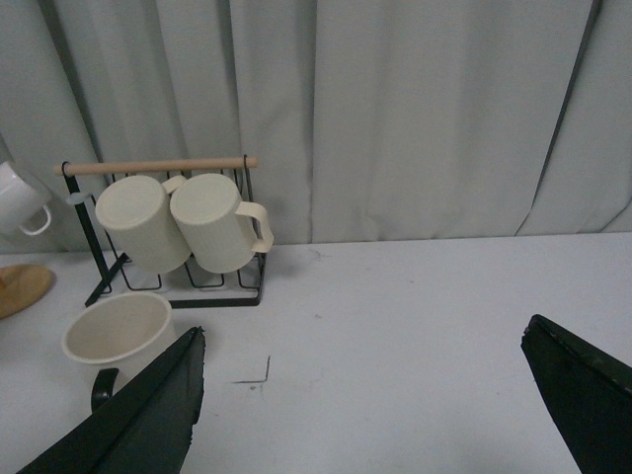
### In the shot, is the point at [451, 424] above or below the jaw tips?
below

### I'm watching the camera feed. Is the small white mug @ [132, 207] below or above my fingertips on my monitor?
above

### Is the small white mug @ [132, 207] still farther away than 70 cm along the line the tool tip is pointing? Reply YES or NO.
NO

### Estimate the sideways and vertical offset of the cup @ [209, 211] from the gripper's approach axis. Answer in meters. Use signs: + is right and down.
-0.120, 0.109

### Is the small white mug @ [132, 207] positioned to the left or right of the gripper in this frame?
left

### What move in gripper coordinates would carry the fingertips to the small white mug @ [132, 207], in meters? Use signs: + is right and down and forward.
-0.203, 0.107, 0.300

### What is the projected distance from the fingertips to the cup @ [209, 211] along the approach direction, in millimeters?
296

